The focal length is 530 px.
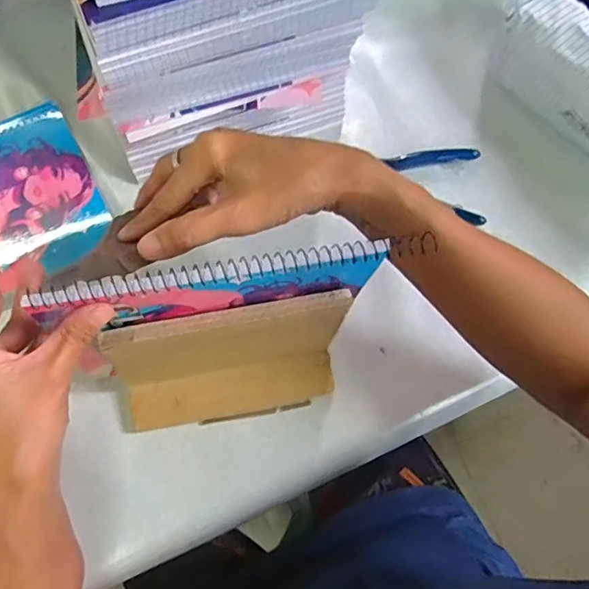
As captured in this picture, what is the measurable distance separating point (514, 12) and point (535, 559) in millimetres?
1036

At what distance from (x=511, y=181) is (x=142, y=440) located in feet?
1.294

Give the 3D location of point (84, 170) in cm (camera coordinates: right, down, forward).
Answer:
(-18.3, -10.5, 45.9)

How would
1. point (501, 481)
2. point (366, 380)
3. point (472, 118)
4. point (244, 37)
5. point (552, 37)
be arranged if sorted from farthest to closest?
point (501, 481) → point (472, 118) → point (552, 37) → point (366, 380) → point (244, 37)

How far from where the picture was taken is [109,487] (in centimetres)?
37.1

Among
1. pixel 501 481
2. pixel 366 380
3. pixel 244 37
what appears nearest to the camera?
pixel 244 37

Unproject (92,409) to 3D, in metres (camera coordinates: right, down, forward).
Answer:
(-0.156, 0.089, 0.389)

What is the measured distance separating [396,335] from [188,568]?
1.135 ft

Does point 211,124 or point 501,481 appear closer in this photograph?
point 211,124

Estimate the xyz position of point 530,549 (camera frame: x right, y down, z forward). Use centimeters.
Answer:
(50.5, 55.5, 116.3)

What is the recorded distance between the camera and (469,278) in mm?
340

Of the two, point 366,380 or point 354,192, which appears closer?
point 354,192

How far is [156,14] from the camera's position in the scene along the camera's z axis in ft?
1.106

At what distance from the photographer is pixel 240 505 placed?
1.264 ft

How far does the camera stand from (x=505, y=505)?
124.1 centimetres

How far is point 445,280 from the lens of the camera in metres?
0.346

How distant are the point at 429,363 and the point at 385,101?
10.05 inches

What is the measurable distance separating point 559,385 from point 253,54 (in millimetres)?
310

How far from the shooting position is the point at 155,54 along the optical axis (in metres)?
0.363

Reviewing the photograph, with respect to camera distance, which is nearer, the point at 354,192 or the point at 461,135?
the point at 354,192

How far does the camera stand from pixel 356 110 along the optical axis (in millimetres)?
540

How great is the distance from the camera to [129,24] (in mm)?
333

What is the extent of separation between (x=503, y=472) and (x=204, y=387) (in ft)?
3.398
